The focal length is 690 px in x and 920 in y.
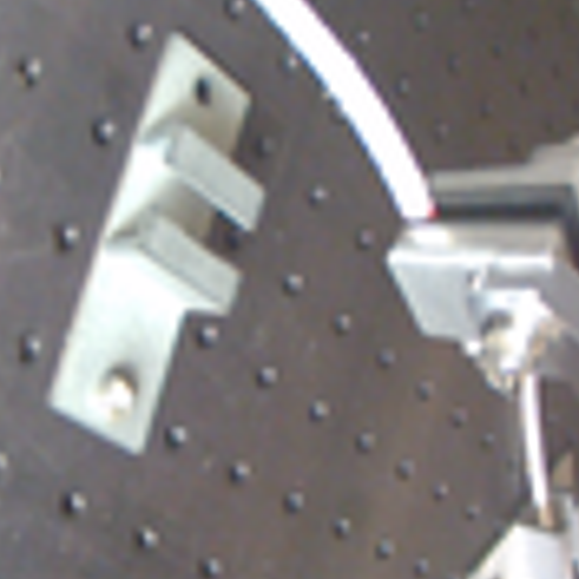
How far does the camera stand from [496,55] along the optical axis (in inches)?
11.97

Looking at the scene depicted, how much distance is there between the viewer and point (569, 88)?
0.35 m

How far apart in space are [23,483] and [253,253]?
90 mm

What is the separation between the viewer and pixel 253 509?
22.1 centimetres

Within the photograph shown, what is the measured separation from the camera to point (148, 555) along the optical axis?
0.649 ft

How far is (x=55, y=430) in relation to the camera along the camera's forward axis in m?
0.18

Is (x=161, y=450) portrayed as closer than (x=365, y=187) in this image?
Yes

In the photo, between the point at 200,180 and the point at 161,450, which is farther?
the point at 161,450

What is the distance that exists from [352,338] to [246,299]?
0.05 metres

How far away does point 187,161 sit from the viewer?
17.5 cm

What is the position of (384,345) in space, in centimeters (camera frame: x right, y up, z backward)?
(3.6, -1.6, -25.8)

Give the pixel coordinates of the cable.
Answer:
[305,36]

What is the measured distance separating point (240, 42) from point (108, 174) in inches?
2.22

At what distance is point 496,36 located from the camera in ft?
0.99

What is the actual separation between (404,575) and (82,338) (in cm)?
15.4

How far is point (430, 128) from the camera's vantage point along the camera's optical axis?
10.76 inches

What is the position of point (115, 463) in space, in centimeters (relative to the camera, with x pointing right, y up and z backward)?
(-5.0, -3.8, -19.1)

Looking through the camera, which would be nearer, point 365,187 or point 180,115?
point 180,115
